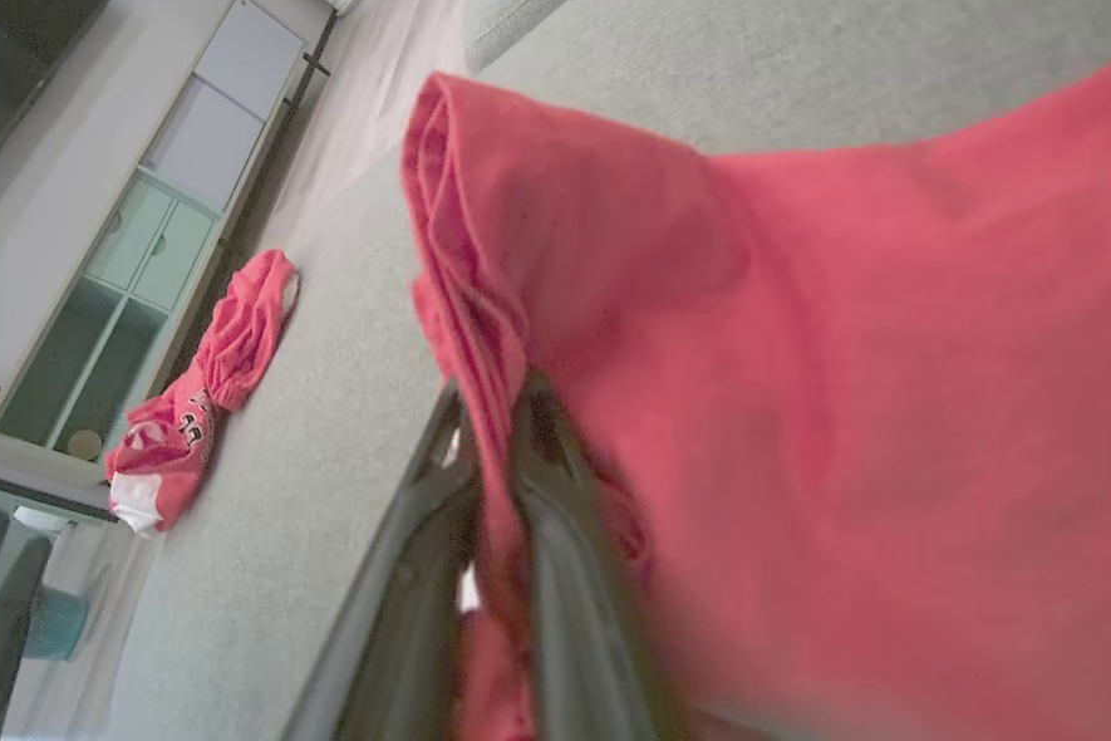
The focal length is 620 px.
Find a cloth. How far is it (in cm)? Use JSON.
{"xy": [157, 460], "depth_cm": 41.9}
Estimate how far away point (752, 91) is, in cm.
18.4
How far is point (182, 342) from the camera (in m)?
2.161
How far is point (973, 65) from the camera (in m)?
0.135
